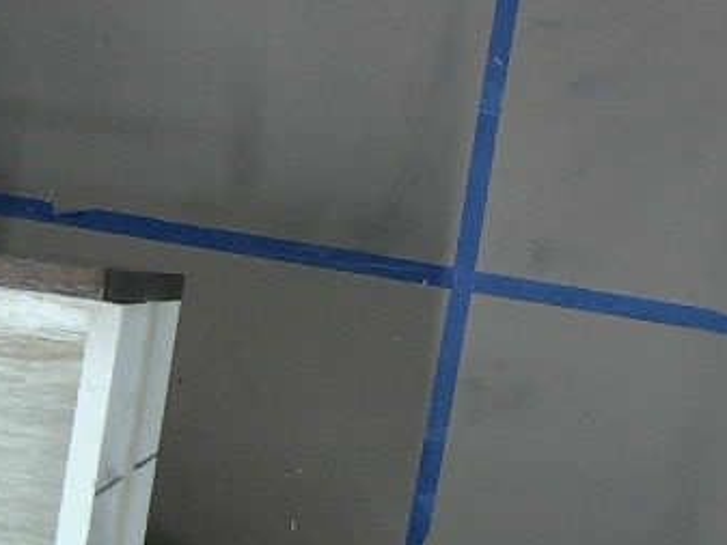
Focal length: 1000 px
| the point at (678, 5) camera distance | 44 cm |
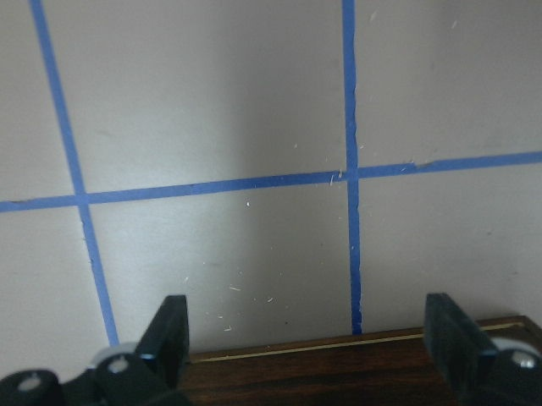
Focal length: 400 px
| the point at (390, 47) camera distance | 32 cm |
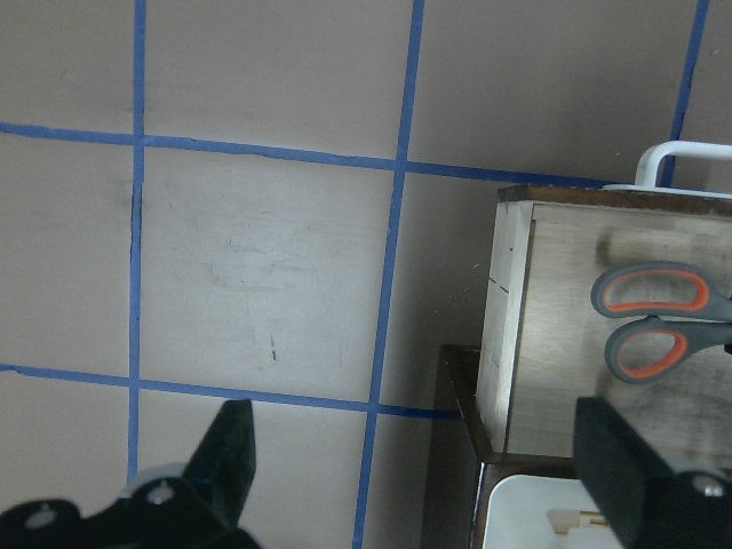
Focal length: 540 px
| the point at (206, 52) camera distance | 47 cm |
